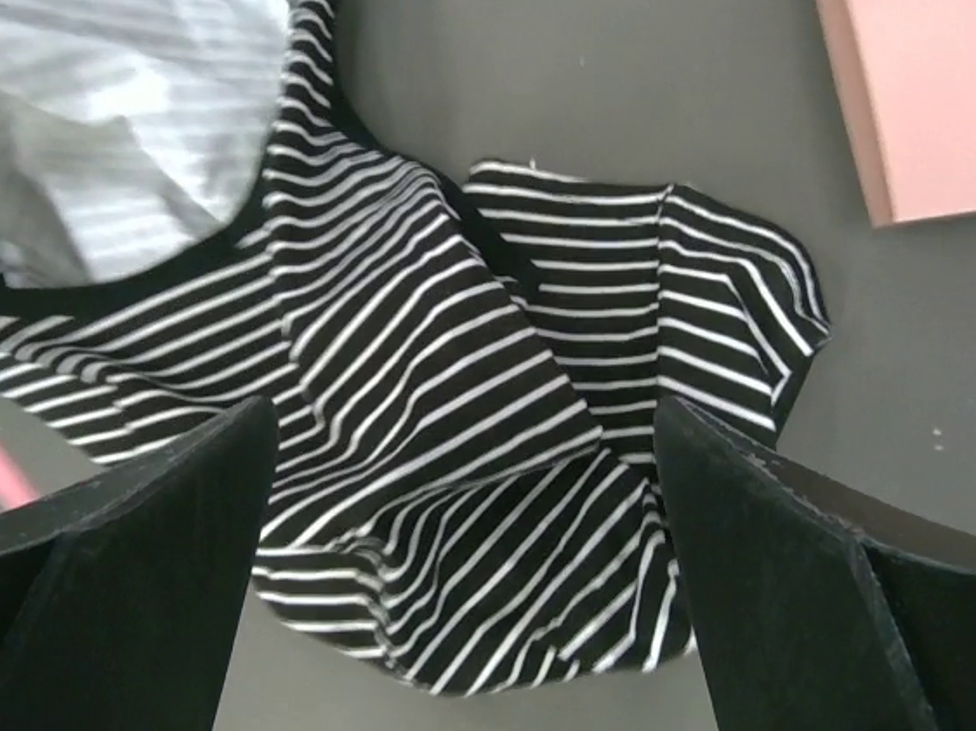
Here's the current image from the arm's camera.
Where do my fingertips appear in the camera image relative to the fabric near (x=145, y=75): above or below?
below
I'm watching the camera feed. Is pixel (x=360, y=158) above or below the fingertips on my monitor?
above
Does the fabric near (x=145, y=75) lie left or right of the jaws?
left
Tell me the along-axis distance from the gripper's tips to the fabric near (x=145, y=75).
6.5in
